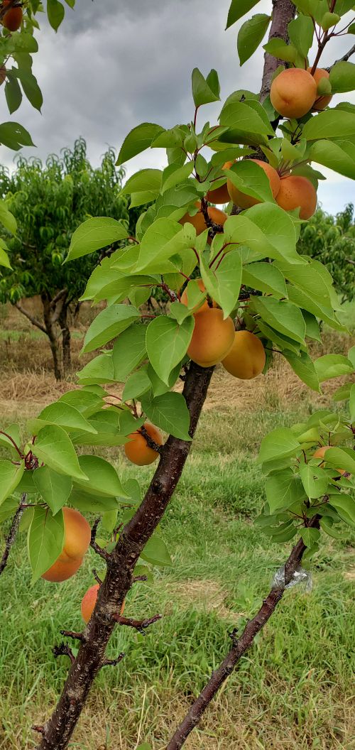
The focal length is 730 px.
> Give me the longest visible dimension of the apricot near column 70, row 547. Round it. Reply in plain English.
It's 0.06 meters long.
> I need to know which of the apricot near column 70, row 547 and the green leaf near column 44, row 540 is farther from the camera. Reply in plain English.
The apricot is the farther one.
